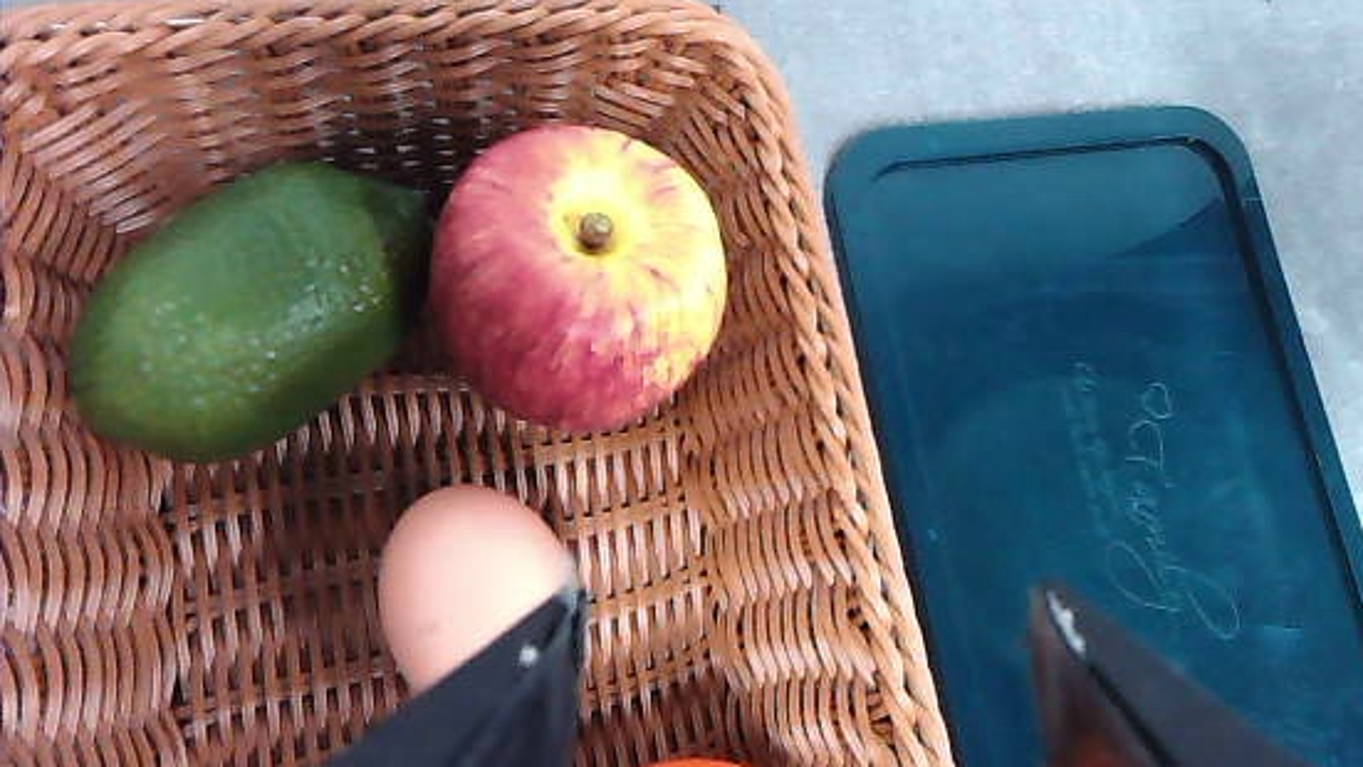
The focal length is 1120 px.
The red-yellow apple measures 0.07 meters across.
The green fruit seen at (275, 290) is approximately 0.05 meters in width.
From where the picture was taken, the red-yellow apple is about 0.25 meters away.
